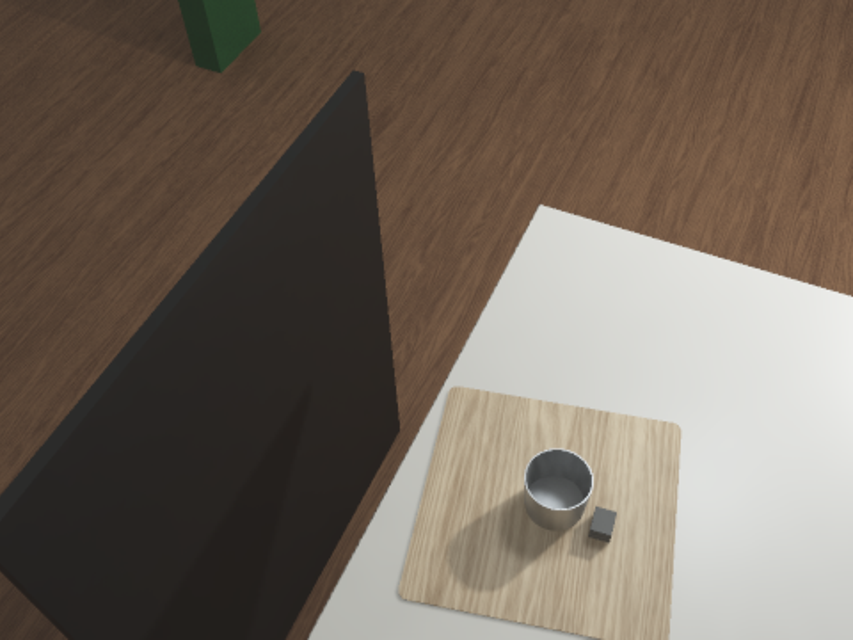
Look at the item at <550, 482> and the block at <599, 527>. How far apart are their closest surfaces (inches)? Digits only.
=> 0.4
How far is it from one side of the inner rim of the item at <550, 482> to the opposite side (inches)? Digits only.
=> 3.1
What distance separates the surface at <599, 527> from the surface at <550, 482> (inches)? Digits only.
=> 3.5
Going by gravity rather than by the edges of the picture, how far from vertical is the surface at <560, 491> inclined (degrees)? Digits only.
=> 90
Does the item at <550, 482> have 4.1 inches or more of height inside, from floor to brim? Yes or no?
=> No
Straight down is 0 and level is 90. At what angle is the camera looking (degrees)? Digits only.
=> 39
